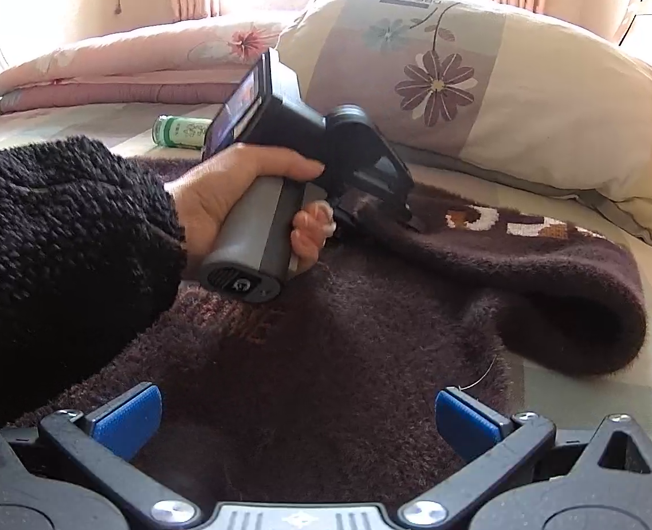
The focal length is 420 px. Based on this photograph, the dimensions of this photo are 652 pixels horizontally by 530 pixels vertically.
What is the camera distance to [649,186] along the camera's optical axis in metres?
0.437

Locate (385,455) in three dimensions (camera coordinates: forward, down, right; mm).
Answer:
(189, 91, 30)

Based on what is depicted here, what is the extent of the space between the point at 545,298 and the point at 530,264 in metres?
0.026

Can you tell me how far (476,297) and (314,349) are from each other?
11.7 cm

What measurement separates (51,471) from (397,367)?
196mm

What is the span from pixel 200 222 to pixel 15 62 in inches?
89.10

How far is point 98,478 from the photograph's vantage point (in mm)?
61

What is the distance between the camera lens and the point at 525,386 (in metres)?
0.245

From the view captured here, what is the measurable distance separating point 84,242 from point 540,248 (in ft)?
1.079

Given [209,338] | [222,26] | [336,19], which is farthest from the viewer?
[222,26]

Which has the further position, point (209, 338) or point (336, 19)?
point (336, 19)

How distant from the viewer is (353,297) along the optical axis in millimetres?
292

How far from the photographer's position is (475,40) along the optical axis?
513 millimetres

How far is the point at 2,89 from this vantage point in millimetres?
1086

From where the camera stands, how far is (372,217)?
35.2 centimetres

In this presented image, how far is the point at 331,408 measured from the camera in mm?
214

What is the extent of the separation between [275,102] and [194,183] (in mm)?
76

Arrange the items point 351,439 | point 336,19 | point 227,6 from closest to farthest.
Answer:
point 351,439 → point 336,19 → point 227,6

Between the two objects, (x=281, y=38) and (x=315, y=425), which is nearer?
(x=315, y=425)

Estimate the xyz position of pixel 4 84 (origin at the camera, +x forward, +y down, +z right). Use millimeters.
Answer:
(1066, -651, -1092)

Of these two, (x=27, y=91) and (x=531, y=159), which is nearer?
(x=531, y=159)

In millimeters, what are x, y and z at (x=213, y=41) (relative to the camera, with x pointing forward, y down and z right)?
(812, -489, -235)

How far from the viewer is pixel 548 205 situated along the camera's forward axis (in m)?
0.498
